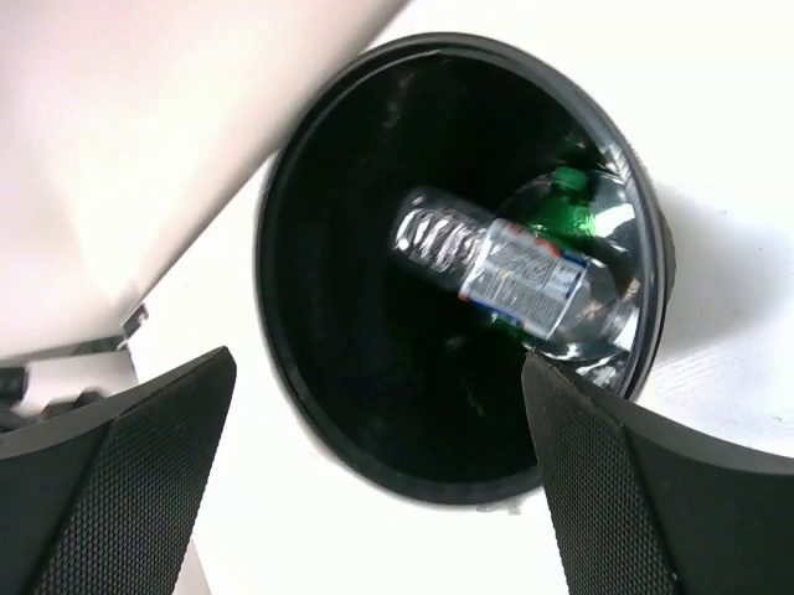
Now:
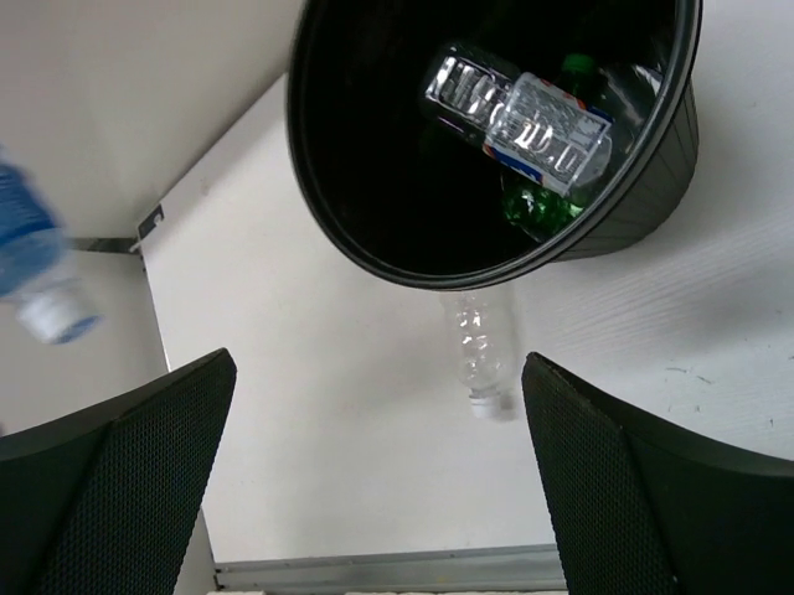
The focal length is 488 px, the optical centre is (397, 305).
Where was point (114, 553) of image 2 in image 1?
on the gripper
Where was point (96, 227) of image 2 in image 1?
[81, 332]
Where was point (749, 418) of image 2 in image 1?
hidden
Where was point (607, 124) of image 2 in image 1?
[582, 271]
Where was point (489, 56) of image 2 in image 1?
[457, 203]
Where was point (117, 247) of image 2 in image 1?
[105, 347]
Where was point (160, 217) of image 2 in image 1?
[144, 316]
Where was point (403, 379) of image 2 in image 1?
hidden
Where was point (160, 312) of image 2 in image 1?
hidden
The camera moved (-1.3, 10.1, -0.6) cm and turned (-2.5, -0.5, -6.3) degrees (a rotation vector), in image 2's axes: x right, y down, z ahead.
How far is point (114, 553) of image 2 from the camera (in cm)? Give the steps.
In image 1: it moves with the camera, so can't triangulate
Depth by eye ≈ 8.8 cm
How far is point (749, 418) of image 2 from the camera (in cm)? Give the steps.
In image 1: hidden, so can't triangulate
Depth by eye ≈ 39.8 cm
